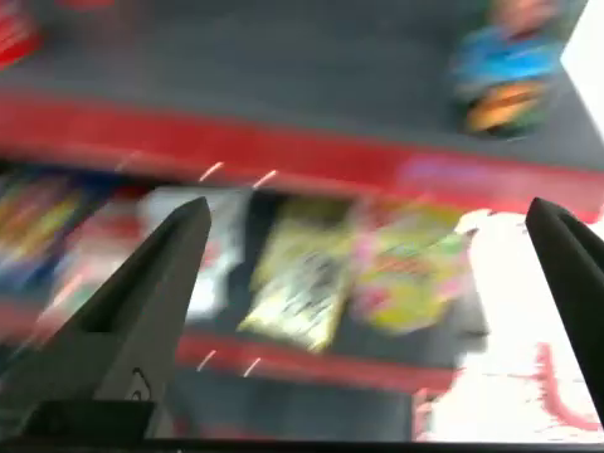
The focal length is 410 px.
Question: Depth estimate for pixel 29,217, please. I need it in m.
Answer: 0.745

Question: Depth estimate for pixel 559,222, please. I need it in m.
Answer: 0.101

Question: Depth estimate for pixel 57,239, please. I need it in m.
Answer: 0.725

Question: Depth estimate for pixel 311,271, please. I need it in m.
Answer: 0.677

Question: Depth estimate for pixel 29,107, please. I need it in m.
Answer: 0.316

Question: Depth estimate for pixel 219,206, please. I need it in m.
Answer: 0.724

